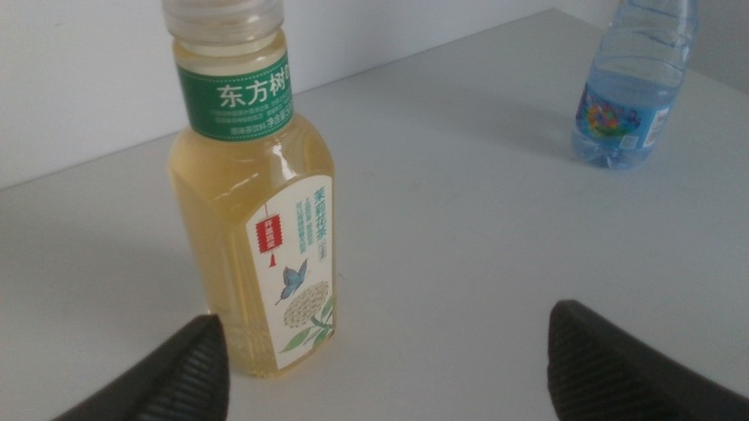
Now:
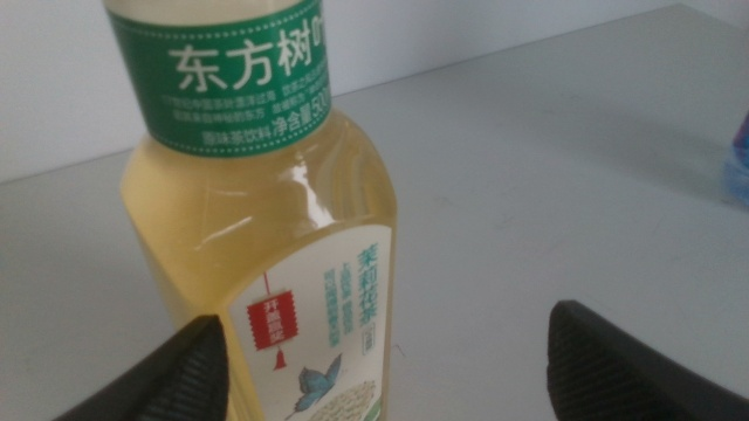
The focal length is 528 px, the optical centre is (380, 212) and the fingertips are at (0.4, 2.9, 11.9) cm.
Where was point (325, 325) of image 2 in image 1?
[297, 238]
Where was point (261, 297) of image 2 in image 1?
[263, 218]
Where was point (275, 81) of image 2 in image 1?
[268, 99]
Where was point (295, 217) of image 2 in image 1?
[277, 173]
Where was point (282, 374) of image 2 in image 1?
[274, 271]
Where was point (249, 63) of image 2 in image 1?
[256, 91]
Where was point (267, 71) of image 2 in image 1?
[264, 95]
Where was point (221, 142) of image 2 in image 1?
[240, 132]
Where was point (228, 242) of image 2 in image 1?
[245, 188]
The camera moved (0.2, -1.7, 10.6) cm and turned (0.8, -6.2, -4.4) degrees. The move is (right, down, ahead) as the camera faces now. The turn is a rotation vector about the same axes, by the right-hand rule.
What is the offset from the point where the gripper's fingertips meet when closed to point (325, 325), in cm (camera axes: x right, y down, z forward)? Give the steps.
Same point in image 1: (297, 238)
Lens distortion: small
With the camera's turn undone = (297, 238) rotated by (-0.8, 6.2, 4.4) degrees = (353, 241)
Parallax in y = 241 − 325 = -84 px
Pixels from centre = 241 − 212 = 29 px
Depth = (focal length × move down − pixels from centre × move ahead) ÷ parallax = (528 × (-1.7) − 29 × 10.6) ÷ (-84) = (-897.6 − 307.4) ÷ (-84) = -1205 ÷ (-84) = 14.3 cm
Right of the camera = (x − centre x) × depth ÷ focal length = (325 − 380) × 14.3 ÷ 528 = -1.5 cm
Down from the camera = (y − centre y) × depth ÷ focal length = (325 − 212) × 14.3 ÷ 528 = 3.1 cm
Offset = (right, down, depth) − fingertips = (-1.5, 3.1, 14.3) − (0.4, 2.9, 11.9) = (-1.9, 0.2, 2.4) cm
Would closing now pinch that exact spot? no
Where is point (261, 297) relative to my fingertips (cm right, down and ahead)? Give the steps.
Same point in image 1: (263, 218)
Lens distortion: small
With the camera's turn undone = (263, 218) rotated by (-0.8, 6.2, 4.4) degrees = (321, 219)
Parallax in y = 219 − 297 = -78 px
Pixels from centre = 219 − 212 = 7 px
Depth = (focal length × move down − pixels from centre × move ahead) ÷ parallax = (528 × (-1.7) − 7 × 10.6) ÷ (-78) = (-897.6 − 74.2) ÷ (-78) = -971.8 ÷ (-78) = 12.5 cm
Right of the camera = (x − centre x) × depth ÷ focal length = (261 − 380) × 12.5 ÷ 528 = -2.8 cm
Down from the camera = (y − centre y) × depth ÷ focal length = (297 − 212) × 12.5 ÷ 528 = 2.0 cm
Offset = (right, down, depth) − fingertips = (-2.8, 2.0, 12.5) − (0.4, 2.9, 11.9) = (-3.2, -0.9, 0.6) cm
Would closing now pinch that exact spot? maybe
